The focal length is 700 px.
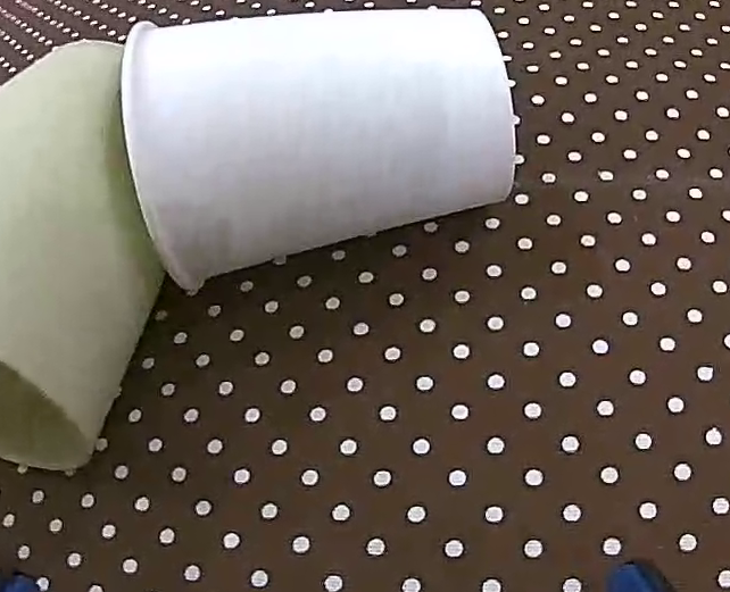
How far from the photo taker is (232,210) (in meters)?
0.160

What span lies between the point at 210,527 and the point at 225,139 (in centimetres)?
9.0

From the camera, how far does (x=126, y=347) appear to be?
6.37 inches

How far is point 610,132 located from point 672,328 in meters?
0.072

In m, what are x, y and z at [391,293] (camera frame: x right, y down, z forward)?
(0.007, -0.001, 0.186)

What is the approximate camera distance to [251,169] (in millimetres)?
156

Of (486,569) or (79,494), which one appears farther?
(79,494)

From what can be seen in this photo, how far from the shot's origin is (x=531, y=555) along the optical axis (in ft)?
0.456

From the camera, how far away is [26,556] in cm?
16.2

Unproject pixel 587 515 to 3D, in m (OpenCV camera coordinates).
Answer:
(0.049, 0.046, 0.141)

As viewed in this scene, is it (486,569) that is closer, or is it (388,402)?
(486,569)

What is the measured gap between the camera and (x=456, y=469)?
15.4cm

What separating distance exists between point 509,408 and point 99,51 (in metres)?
0.145

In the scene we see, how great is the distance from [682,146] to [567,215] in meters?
0.048

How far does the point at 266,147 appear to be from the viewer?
0.154 m

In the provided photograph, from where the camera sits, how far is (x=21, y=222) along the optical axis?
138mm

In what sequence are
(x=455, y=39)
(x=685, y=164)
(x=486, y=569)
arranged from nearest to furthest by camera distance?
(x=486, y=569) → (x=455, y=39) → (x=685, y=164)

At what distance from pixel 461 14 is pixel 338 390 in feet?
0.327

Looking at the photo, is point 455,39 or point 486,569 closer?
point 486,569

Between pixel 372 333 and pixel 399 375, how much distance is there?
0.015 m

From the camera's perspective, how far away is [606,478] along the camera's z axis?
0.476 feet

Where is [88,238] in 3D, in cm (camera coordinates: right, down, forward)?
(-6.1, -1.4, 14.9)

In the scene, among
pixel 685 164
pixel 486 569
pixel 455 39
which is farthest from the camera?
pixel 685 164
